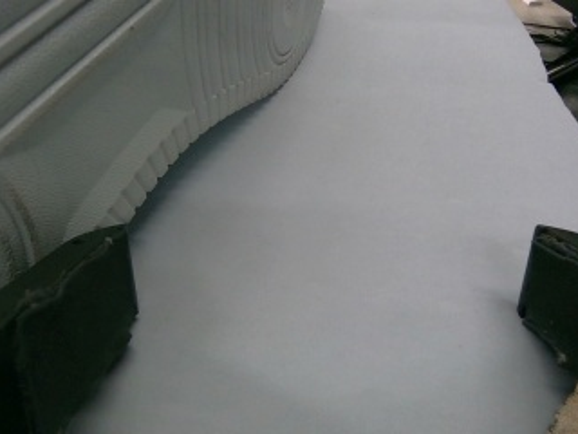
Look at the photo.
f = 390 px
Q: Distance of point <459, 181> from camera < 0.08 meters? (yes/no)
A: no
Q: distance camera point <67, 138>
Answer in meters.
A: 0.077
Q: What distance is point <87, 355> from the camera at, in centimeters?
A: 6.6
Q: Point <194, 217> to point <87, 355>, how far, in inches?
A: 2.2
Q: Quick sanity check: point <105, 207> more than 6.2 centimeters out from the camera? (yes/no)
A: yes
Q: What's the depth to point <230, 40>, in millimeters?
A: 118
